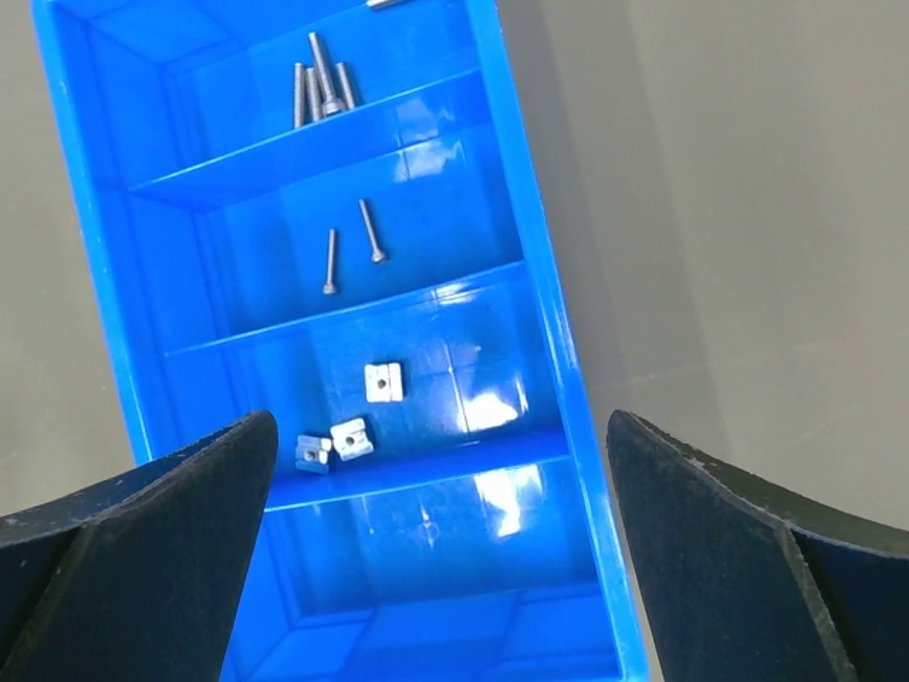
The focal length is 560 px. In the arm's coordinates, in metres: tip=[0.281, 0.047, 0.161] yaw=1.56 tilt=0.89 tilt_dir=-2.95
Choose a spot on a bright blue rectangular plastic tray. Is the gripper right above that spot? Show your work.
Bright blue rectangular plastic tray: at (452, 554)
Where the gripper would land: (509, 383)
Error right in the picture ≈ -0.031 m
Error up in the picture ≈ -0.094 m
Picture right, in the arm's axes = (cos(yaw), sin(yaw)) = (cos(1.56), sin(1.56)) = (0.011, 1.000)
Picture up, in the arm's axes = (-sin(yaw), cos(yaw)) = (-1.000, 0.011)
Move = error right × picture right + error up × picture up = -0.031 × (0.011, 1.000) + (-0.094) × (-1.000, 0.011) = (0.094, -0.032) m
Goal = tip + move = (0.281, 0.047) + (0.094, -0.032) = (0.375, 0.015) m
Distance to move = √(0.094² + (-0.032)²) = 0.099 m
Lined up (within 0.02 m)? 0.099 ≥ 0.02, so no
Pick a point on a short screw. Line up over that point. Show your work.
Short screw: at (330, 290)
Where the gripper would land: (509, 383)
Error right in the picture ≈ -0.097 m
Error up in the picture ≈ 0.049 m
Picture right, in the arm's axes = (cos(yaw), sin(yaw)) = (cos(1.56), sin(1.56)) = (0.011, 1.000)
Picture up, in the arm's axes = (-sin(yaw), cos(yaw)) = (-1.000, 0.011)
Move = error right × picture right + error up × picture up = -0.097 × (0.011, 1.000) + 0.049 × (-1.000, 0.011) = (-0.050, -0.096) m
Goal = tip + move = (0.281, 0.047) + (-0.050, -0.096) = (0.231, -0.049) m
Distance to move = √((-0.050)² + (-0.096)²) = 0.108 m
Lined up already (within 0.02 m)? 0.108 ≥ 0.02, so no
